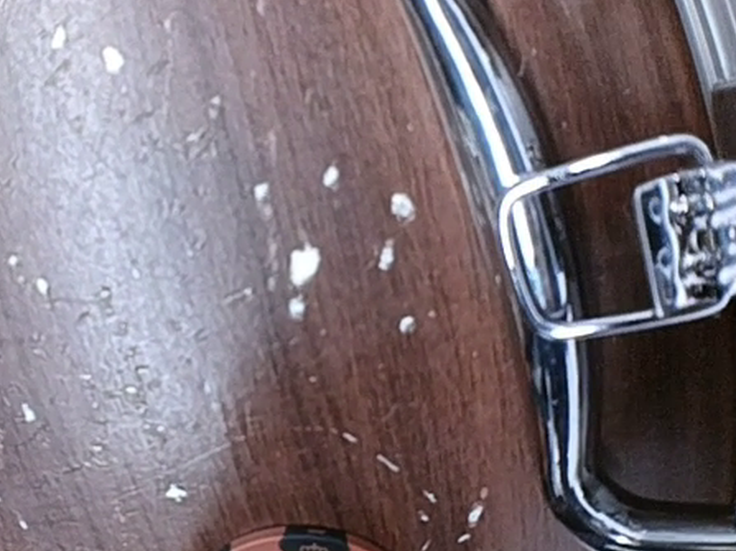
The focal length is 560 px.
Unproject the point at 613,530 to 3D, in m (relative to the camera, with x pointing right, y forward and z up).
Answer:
(0.037, 0.072, -0.037)

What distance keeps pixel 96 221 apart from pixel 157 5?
1.27 inches

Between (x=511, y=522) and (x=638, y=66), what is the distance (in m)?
0.07

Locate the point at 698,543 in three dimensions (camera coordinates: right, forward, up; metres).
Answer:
(0.048, 0.064, -0.037)

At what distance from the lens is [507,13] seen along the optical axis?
6.9 cm

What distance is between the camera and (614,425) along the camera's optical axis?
8.2cm

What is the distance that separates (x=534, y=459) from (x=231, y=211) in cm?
6.0

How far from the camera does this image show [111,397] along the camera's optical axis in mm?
80

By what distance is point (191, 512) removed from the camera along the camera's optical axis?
0.09 m

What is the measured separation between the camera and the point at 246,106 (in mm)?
71

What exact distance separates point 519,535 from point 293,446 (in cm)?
4.2

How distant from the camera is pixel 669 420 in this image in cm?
8.2

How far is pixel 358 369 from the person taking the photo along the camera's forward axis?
79 millimetres

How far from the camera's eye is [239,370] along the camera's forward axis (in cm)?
7.9

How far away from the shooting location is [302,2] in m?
0.07

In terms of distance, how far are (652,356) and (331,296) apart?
5.1 centimetres

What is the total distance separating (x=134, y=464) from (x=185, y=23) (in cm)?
6.9

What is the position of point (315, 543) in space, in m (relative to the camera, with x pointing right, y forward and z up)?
(-0.008, 0.082, -0.043)
